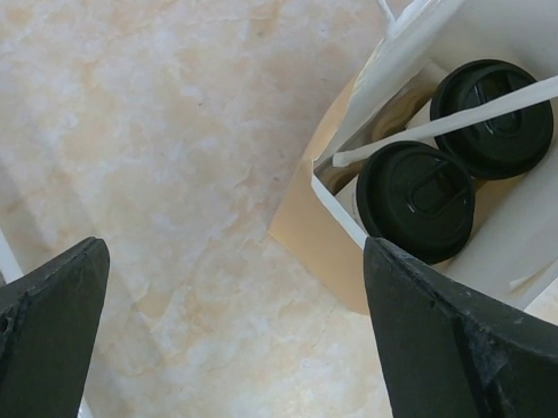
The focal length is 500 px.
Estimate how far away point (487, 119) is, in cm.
34.1
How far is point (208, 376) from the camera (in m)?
0.45
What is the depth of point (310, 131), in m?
0.50
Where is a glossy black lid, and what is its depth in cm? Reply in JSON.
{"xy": [416, 195], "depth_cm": 32.9}
